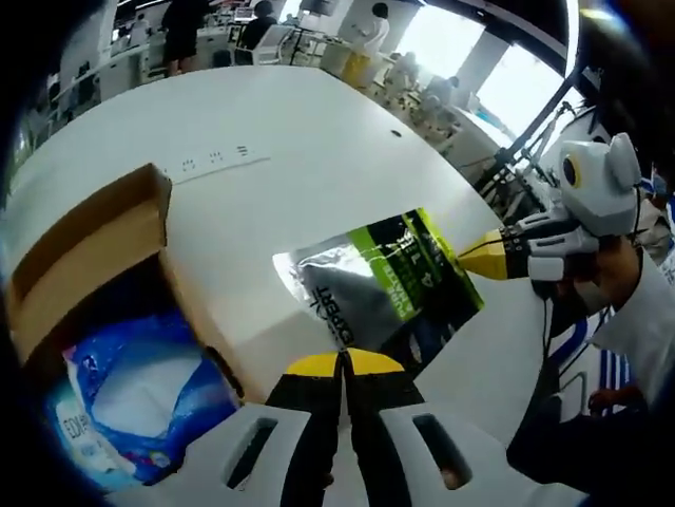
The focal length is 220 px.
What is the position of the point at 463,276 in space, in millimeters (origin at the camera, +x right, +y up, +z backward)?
(111, -23, -188)

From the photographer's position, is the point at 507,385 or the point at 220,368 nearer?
the point at 220,368

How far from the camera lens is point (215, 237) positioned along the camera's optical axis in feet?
0.662

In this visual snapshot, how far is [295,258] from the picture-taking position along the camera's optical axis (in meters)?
0.136

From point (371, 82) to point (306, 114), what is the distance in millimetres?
3860

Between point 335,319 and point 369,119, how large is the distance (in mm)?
519

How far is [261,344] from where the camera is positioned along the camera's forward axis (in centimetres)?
16.8

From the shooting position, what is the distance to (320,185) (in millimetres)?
292

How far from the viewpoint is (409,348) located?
144 mm

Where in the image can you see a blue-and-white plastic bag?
(137, 393)

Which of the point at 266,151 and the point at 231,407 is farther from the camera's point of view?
the point at 266,151

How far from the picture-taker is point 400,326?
0.481ft

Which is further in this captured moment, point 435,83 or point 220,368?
point 435,83

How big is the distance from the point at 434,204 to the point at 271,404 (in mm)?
384

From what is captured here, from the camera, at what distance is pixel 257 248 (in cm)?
21.3

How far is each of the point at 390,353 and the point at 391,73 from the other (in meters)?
3.972

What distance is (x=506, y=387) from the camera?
0.218 metres

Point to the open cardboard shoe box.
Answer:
(90, 248)

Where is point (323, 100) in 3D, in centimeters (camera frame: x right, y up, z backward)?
(-5.8, 38.5, -47.3)
